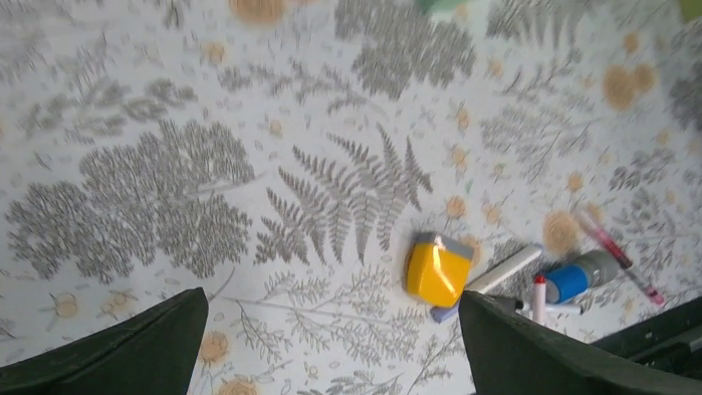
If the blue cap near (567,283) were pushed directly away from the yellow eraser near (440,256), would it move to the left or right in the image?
right

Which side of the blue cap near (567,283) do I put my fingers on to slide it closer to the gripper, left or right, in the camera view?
right

